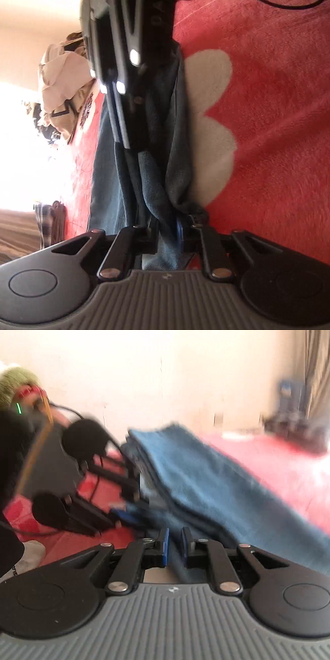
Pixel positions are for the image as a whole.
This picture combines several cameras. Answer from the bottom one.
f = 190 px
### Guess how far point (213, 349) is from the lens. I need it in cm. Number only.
100.6

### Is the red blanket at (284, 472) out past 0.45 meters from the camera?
No

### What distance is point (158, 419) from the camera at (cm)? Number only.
117.4

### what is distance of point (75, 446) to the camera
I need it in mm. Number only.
151

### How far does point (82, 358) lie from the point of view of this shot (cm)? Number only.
78.2

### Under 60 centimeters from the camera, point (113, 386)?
No

